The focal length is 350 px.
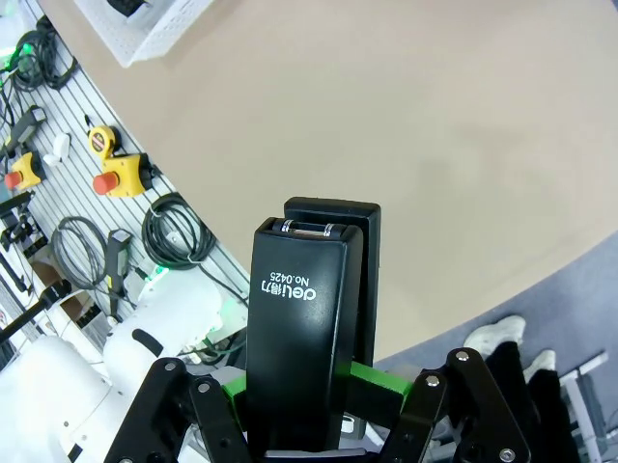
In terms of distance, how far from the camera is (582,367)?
51.37 inches

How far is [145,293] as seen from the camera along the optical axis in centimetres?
59.7

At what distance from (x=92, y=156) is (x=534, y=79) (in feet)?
2.55

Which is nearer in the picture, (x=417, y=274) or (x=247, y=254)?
(x=417, y=274)

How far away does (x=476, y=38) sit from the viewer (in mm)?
288

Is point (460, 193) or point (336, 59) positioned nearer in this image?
point (336, 59)

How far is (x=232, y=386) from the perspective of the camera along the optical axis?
4.44 inches

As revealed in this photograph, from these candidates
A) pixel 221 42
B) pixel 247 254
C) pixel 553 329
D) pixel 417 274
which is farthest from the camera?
pixel 553 329

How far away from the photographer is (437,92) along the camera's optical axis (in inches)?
12.76

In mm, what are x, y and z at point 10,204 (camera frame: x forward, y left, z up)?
(561, 653, 77)

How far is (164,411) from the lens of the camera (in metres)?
0.10

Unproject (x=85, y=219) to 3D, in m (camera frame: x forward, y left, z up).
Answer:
(0.707, 0.526, 0.046)

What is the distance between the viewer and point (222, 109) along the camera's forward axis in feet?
1.28

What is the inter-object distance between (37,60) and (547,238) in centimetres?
99.8

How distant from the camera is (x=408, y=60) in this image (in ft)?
1.04

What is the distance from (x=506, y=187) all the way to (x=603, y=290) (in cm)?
143.0

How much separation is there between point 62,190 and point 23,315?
1.133 feet

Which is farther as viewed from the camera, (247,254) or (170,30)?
(247,254)

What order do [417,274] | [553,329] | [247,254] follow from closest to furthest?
[417,274] → [247,254] → [553,329]

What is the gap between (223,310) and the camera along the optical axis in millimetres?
678

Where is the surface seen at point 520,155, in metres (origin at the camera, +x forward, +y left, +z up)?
(0.327, -0.230, 0.091)

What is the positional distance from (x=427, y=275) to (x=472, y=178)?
133 millimetres

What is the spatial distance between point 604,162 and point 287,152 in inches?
15.06
